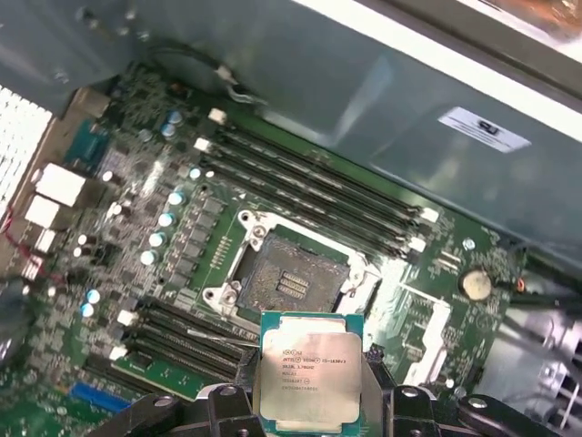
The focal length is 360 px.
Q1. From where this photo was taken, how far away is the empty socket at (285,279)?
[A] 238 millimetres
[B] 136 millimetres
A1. A

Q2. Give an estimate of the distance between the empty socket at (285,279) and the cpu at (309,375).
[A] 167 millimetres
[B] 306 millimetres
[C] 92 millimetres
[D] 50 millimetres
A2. C

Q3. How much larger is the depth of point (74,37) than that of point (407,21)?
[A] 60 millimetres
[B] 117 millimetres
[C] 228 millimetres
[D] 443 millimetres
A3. A

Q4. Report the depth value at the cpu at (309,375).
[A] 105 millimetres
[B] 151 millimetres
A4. B

